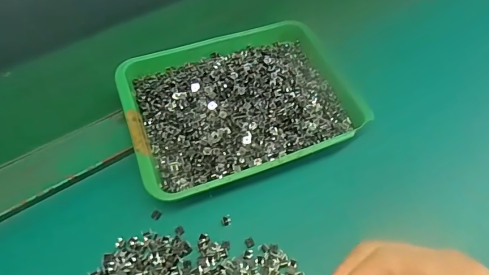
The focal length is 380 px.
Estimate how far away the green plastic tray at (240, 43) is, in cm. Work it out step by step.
Opposite edges: (139, 172), (371, 110)
Physical size: about 23.8 cm
Apparent size = sqrt((371 - 139)^2 + (172 - 110)^2) = 240 px
Distance = focal length * physical size / apparent size = 380 * 23.8 / 240 = 37.7 cm
